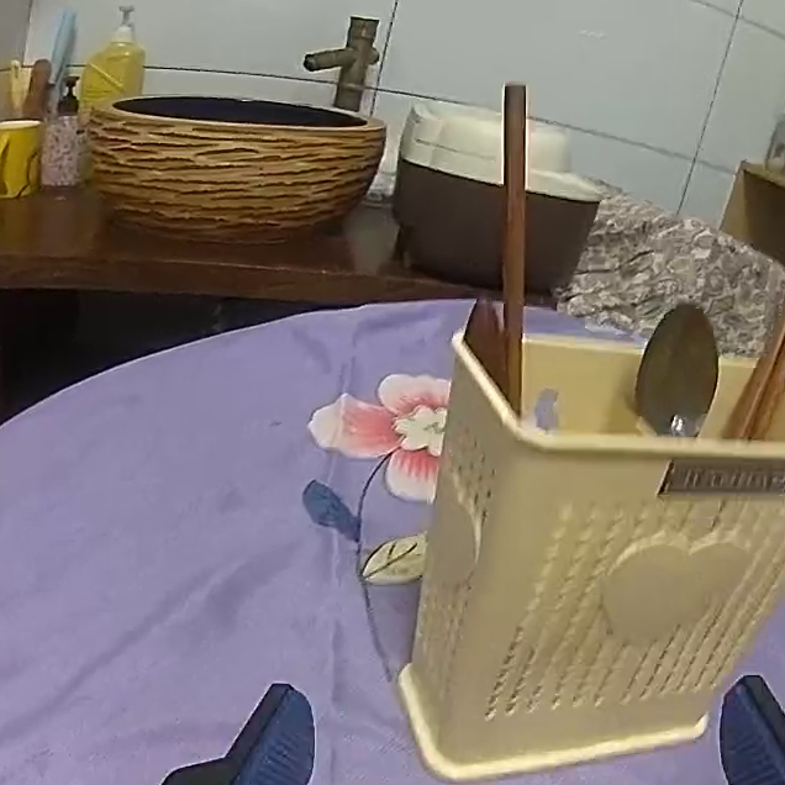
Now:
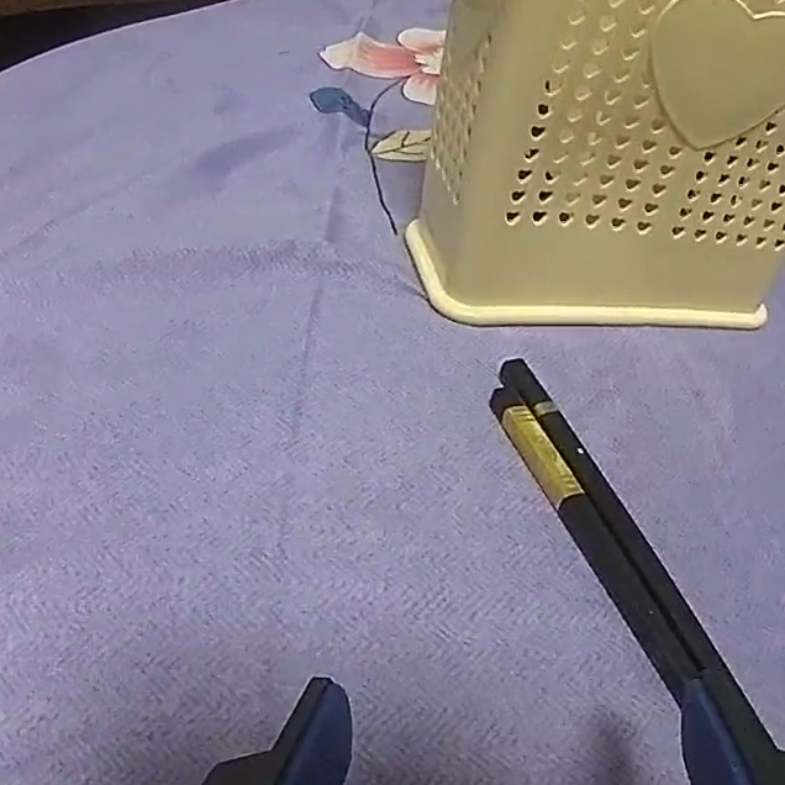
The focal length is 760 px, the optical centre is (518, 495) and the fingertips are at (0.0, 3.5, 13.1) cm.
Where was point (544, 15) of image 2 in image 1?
[514, 583]
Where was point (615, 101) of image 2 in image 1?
[571, 631]
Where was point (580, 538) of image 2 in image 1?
out of view
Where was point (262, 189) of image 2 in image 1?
[272, 627]
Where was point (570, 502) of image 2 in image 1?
out of view
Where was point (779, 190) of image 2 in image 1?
[713, 649]
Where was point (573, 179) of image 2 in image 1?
[538, 681]
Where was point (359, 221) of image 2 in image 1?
[358, 668]
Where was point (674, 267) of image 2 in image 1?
[624, 718]
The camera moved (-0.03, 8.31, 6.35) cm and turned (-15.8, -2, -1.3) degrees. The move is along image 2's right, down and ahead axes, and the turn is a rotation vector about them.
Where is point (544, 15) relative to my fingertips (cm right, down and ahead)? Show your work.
Match in image 1: (514, 583)
Lens distortion: too large to triangulate
Estimated depth ≈ 15.9 cm
Right of the camera ≈ 0.6 cm
Down from the camera ≈ -11.7 cm
From the fingertips = (right, down, depth) - fingertips = (0.6, -11.7, 15.9) - (0.0, 3.5, 13.1) = (0.6, -15.2, 2.8) cm
Between the fingers? no
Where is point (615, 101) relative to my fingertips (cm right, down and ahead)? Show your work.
Match in image 1: (571, 631)
Lens distortion: too large to triangulate
Estimated depth ≈ 18.4 cm
Right of the camera ≈ 2.6 cm
Down from the camera ≈ -10.6 cm
From the fingertips = (right, down, depth) - fingertips = (2.6, -10.6, 18.4) - (0.0, 3.5, 13.1) = (2.6, -14.1, 5.3) cm
Between the fingers? no
